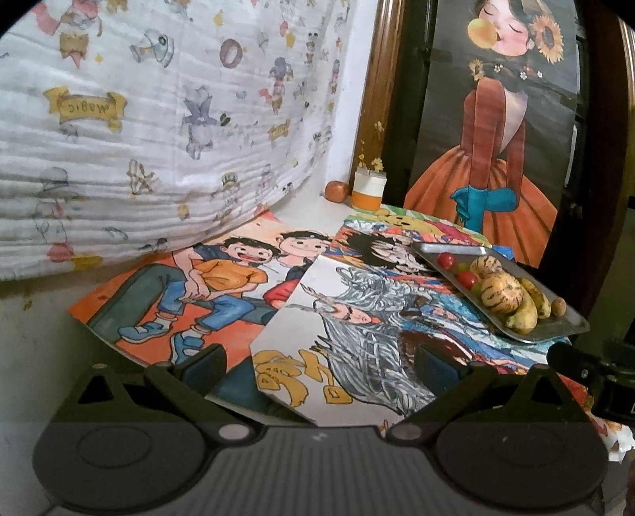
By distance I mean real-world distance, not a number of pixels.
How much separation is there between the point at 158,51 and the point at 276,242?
0.298 m

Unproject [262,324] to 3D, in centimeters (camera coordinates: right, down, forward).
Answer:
(-4.6, 3.9, 22.8)

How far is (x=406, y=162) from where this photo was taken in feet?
3.075

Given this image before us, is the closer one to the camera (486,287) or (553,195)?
(486,287)

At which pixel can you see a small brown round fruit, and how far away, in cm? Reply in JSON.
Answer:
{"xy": [560, 307], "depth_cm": 31.7}

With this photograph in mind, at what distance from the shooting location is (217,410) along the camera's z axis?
0.222 feet

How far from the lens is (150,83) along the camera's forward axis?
0.552 ft

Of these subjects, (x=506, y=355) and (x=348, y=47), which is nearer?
(x=506, y=355)

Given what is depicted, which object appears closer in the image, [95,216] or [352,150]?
[95,216]

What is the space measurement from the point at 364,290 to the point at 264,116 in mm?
257

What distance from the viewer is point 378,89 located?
68.9cm

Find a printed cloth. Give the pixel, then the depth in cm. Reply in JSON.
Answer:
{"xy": [159, 119], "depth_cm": 19.4}

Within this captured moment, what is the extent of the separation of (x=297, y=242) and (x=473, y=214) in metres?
0.774

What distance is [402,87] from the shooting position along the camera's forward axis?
33.05 inches

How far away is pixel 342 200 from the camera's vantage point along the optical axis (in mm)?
768

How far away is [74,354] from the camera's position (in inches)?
6.43

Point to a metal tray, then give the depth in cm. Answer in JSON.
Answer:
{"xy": [556, 326], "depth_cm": 30.0}

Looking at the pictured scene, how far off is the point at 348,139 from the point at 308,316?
2.200 feet

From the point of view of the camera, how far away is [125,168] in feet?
0.599

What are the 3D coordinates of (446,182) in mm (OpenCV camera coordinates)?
(436, -321, 920)
